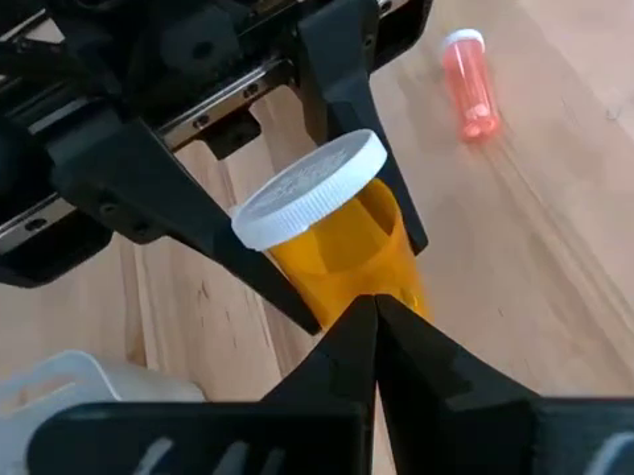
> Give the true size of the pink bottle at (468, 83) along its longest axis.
0.064 m
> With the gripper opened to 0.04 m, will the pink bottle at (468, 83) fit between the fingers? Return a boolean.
true
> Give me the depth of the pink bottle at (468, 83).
0.246 m
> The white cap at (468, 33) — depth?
0.245 m
